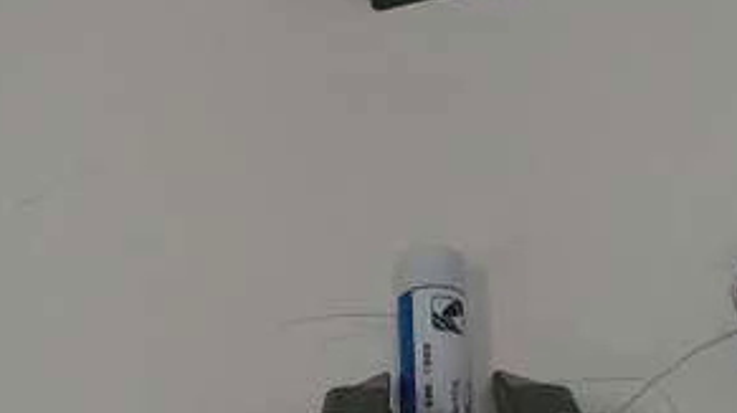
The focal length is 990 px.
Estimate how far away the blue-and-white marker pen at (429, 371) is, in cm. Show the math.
Physical size ≈ 1.6 cm
Edge pixels: (398, 371), (469, 371)
Apparent size = 469 − 398 = 71 px
Distance from the camera = focal length × physical size / apparent size = 990 × 1.6 / 71 = 22.3 cm
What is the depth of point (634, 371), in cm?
23.2
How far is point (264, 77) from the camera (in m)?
0.285
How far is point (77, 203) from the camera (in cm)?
26.4
